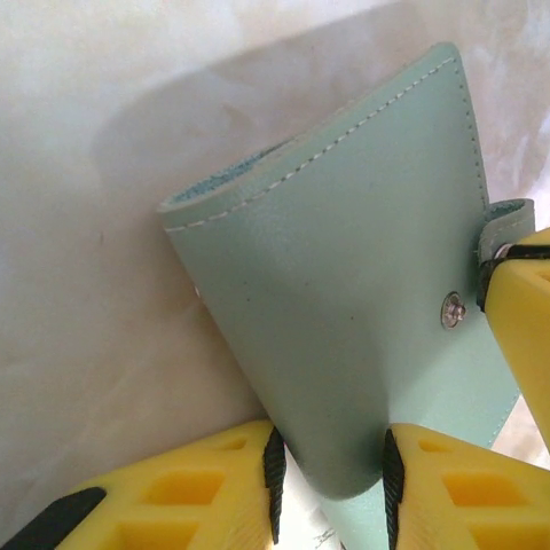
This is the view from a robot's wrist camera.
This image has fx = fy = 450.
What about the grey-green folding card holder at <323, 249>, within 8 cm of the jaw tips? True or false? True.
